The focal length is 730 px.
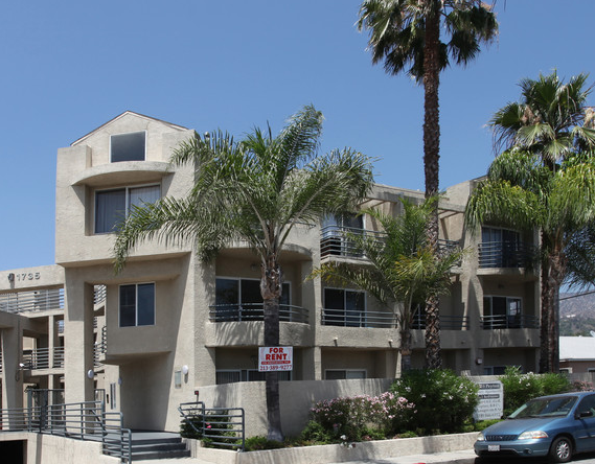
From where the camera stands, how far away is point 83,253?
22960 mm

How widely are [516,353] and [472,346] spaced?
346cm

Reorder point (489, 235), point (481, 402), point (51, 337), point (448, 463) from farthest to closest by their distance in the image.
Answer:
point (51, 337) > point (489, 235) > point (481, 402) > point (448, 463)

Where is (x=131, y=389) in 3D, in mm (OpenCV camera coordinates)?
(-5868, 5547, 25194)

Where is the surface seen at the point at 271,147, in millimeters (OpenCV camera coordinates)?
(-628, -1969, 17421)

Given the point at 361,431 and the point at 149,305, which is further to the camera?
the point at 149,305

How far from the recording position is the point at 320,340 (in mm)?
24263

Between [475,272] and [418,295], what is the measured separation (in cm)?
989

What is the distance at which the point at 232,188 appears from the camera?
17.0m

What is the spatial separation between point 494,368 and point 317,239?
448 inches

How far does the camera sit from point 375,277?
22992mm

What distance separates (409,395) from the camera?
2050 cm

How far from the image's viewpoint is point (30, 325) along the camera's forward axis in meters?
42.6

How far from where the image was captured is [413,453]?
19129 mm

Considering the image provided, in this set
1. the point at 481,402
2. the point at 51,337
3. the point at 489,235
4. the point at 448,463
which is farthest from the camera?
the point at 51,337

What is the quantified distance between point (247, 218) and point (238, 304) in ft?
18.7

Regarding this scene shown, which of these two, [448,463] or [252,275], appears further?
[252,275]

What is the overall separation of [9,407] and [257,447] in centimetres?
2202

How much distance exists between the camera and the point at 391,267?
860 inches

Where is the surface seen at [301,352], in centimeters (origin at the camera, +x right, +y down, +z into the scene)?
(14, 403, 2428)

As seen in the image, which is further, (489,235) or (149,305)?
(489,235)

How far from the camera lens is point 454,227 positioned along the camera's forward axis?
32052 mm

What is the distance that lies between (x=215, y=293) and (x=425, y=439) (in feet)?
25.5
